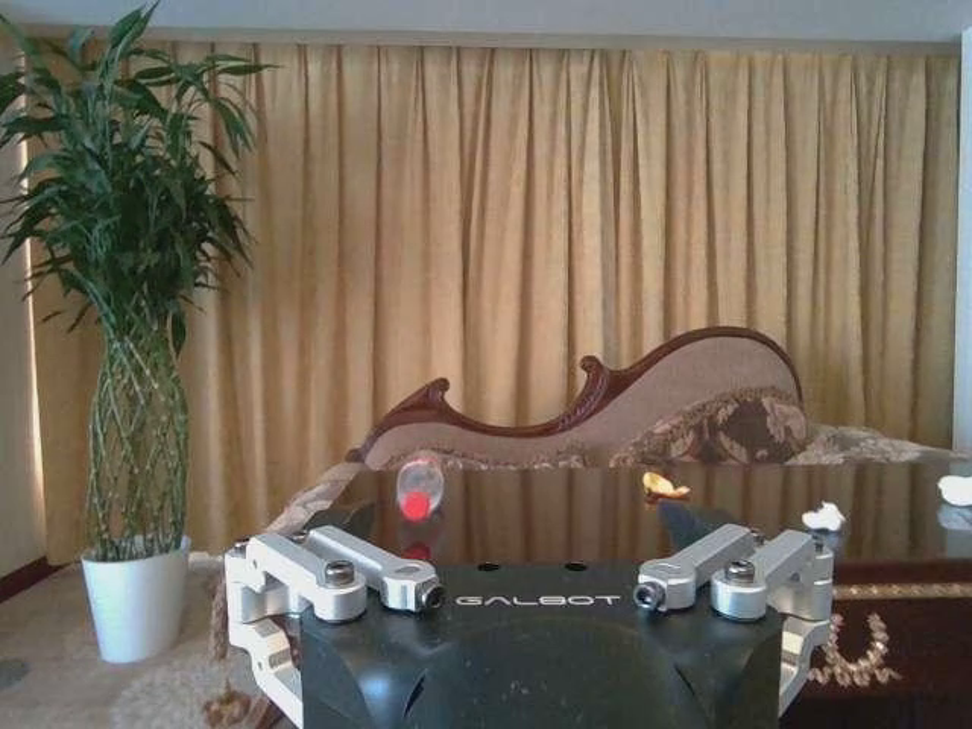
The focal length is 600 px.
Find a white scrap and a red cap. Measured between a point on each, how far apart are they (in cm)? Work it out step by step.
White scrap: at (825, 520), depth ≈ 69.6 cm
Red cap: at (416, 501), depth ≈ 71.2 cm
Gap in the image plane ≈ 48.0 cm
Depth gap = 71.2 - 69.6 = 1.6 cm
Total distance = √(gap in the image plane² + depth gap²) = √(48.0² + 1.6²) = 48.0 cm
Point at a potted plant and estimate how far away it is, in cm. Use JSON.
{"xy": [126, 219], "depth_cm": 187.2}
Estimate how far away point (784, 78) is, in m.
2.778
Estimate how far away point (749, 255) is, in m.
2.821
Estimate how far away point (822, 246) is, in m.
2.838
